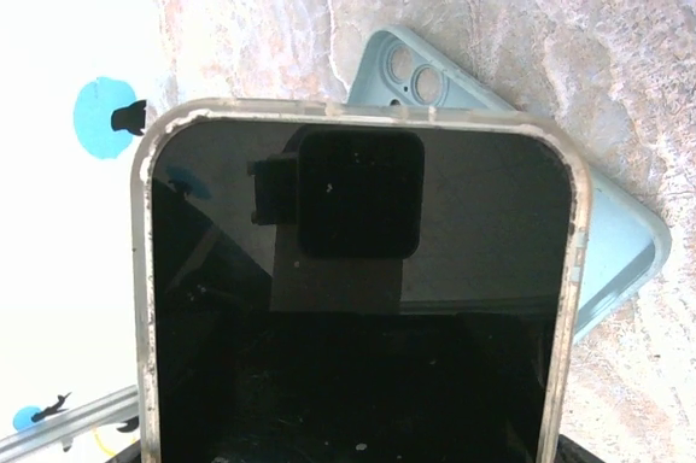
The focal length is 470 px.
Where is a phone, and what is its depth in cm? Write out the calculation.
Pixel: (357, 276)
Edge pixels: (156, 345), (550, 351)
Span in the image = sqrt((550 - 156)^2 + (351 - 345)^2) = 394 px
Real span: about 6.9 cm
Depth = focal length * real span / span in the image = 470 * 6.9 / 394 = 8.2 cm
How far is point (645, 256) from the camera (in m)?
0.16
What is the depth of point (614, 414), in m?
0.18
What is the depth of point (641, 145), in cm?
15.1
